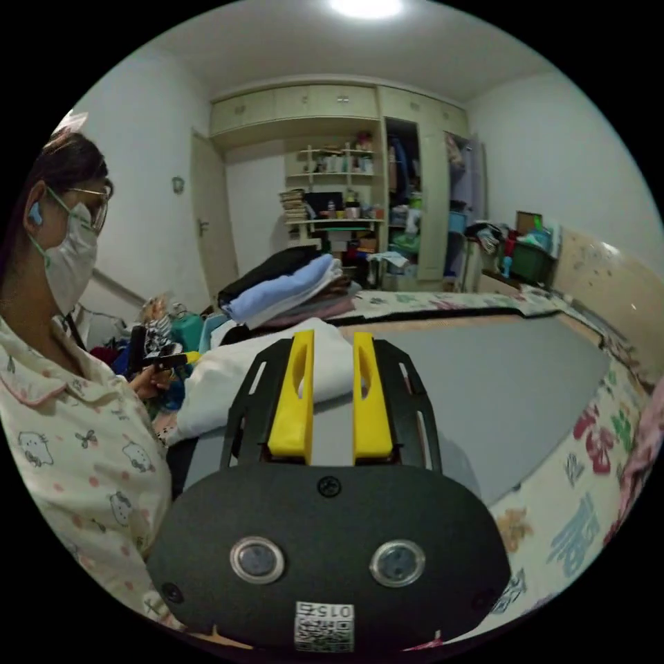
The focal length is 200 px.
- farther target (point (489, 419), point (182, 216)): point (182, 216)
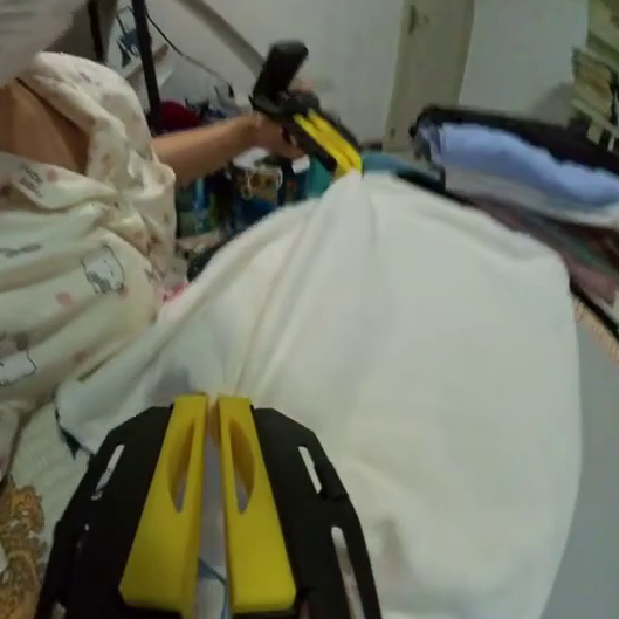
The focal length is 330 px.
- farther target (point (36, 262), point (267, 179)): point (267, 179)
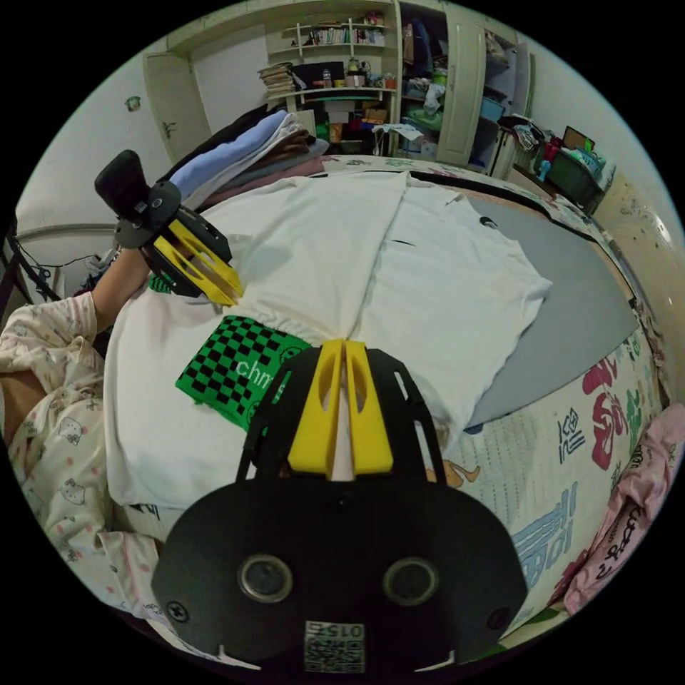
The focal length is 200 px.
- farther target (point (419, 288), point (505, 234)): point (505, 234)
